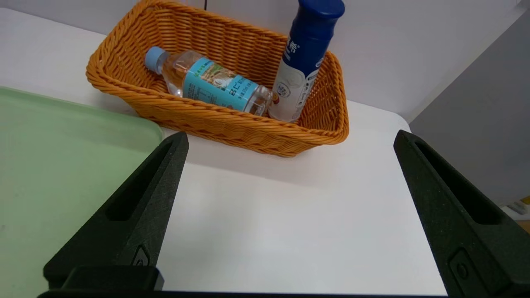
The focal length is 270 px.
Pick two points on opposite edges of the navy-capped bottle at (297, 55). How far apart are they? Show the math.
Actual size ≈ 4.5 cm
Edge pixels: (284, 52), (321, 63)
Apparent size = √((321 − 284)² + (63 − 52)²) = 39 px
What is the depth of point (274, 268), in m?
0.283
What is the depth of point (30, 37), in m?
0.388
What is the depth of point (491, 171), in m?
0.667
